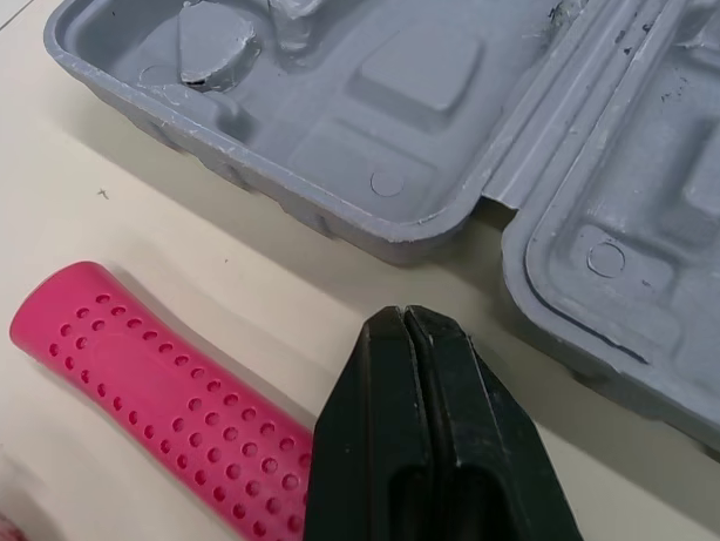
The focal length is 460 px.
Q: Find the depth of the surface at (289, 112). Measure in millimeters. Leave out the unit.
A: 126
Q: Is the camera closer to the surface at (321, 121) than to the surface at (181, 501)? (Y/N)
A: N
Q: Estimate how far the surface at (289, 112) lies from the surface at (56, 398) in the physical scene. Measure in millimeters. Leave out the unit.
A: 89
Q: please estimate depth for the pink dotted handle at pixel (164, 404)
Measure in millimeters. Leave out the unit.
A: 92
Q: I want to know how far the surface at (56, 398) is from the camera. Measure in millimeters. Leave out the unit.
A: 103
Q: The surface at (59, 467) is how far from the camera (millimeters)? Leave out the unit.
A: 97
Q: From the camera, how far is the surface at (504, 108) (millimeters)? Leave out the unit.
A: 114
